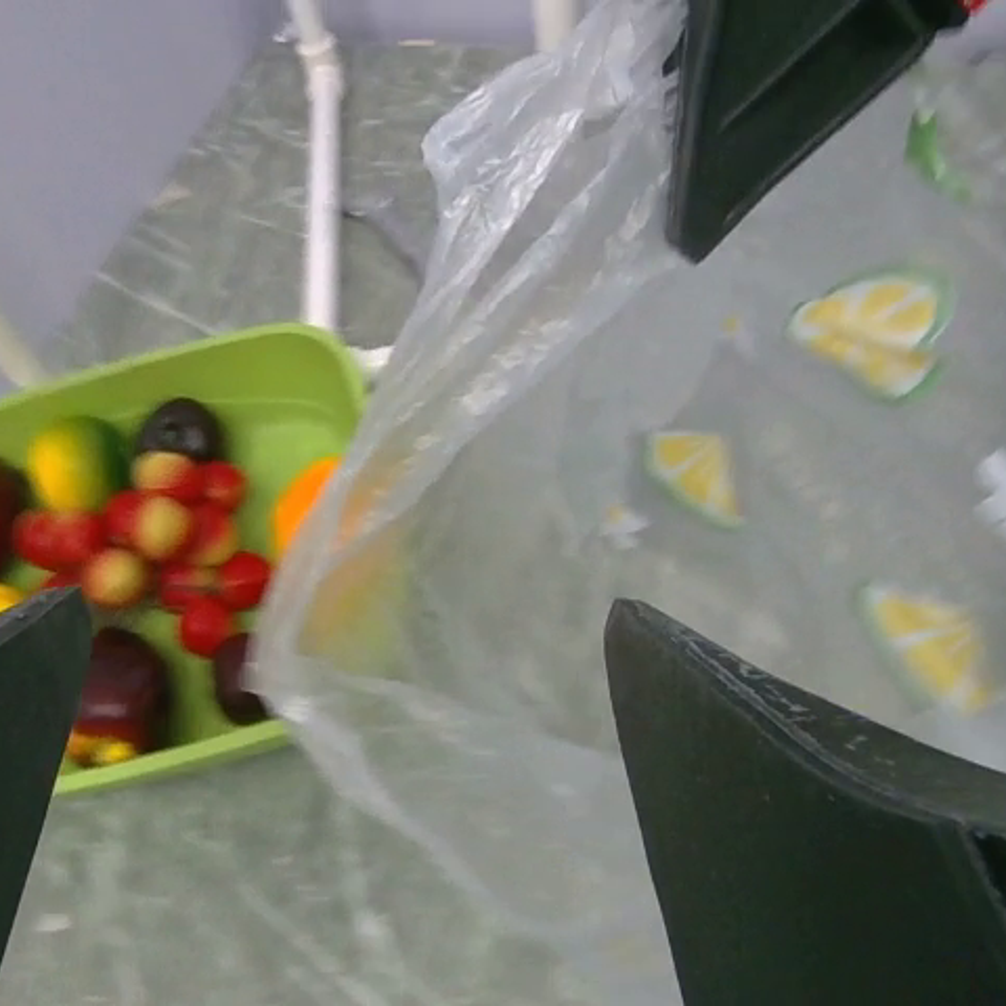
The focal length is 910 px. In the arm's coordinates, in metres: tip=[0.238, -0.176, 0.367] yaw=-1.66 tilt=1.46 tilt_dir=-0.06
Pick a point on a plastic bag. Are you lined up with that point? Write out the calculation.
Plastic bag: at (849, 543)
Going straight down, the gripper lands at: (584, 924)
Error right in the picture ≈ 0.166 m
Error up in the picture ≈ 0.189 m
Picture right, in the arm's axes = (cos(yaw), sin(yaw)) = (cos(-1.66), sin(-1.66)) = (-0.089, -0.996)
Picture up, in the arm's axes = (-sin(yaw), cos(yaw)) = (0.996, -0.089)
Move = error right × picture right + error up × picture up = 0.166 × (-0.089, -0.996) + 0.189 × (0.996, -0.089) = (0.173, -0.182) m
New position = tip + move = (0.238, -0.176) + (0.173, -0.182) = (0.411, -0.358) m
Distance to move = √(0.173² + (-0.182)²) = 0.251 m
Lined up (within 0.02 m)? 0.251 ≥ 0.02, so no
